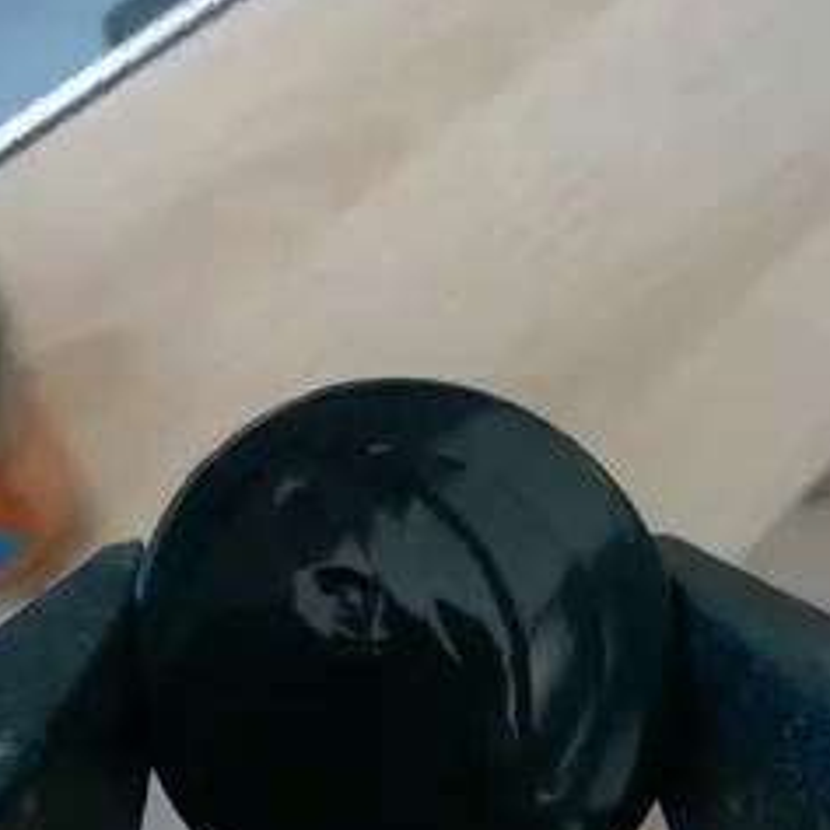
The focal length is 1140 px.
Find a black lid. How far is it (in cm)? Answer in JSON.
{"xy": [400, 646], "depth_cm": 8.6}
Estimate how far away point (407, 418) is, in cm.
9.5
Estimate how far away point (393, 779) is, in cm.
8.4
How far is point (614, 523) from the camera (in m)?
0.09
